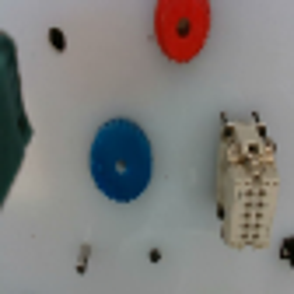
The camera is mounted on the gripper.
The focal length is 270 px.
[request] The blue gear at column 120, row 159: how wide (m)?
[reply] 0.065 meters.
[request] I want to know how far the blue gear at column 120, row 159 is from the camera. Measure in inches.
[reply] 11.8 inches.
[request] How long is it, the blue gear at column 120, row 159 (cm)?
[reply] 9.2 centimeters.
